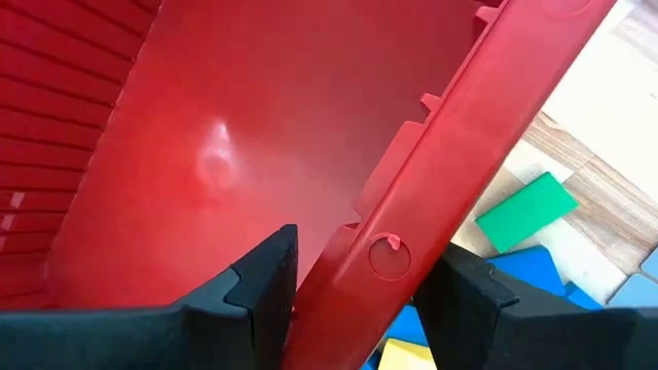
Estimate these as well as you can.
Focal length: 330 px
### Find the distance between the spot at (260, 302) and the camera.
Maybe 6.1 centimetres.

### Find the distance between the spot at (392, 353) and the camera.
Maybe 26.3 centimetres.

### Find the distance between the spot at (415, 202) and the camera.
Maybe 7.4 centimetres.

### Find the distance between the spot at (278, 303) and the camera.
Maybe 7.4 centimetres.

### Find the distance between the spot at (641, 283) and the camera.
Maybe 21.6 centimetres.

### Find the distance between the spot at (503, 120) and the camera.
Maybe 6.9 centimetres.

